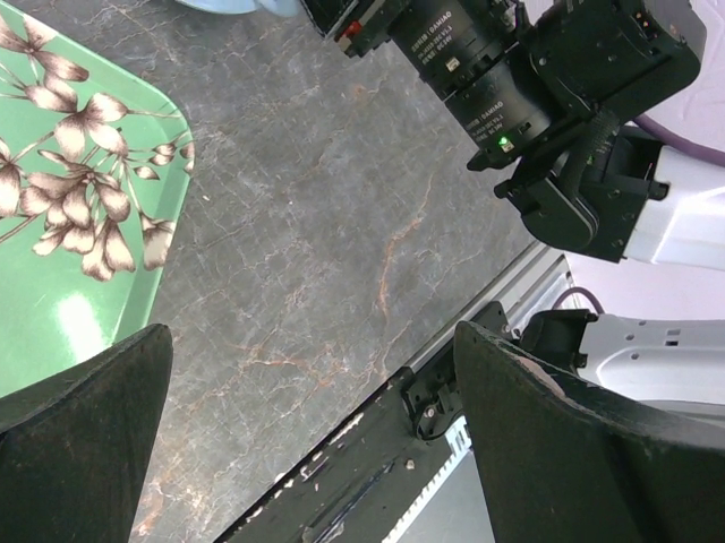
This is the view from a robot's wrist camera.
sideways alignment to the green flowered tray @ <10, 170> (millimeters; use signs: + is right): -180
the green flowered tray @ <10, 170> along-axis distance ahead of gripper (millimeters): 153
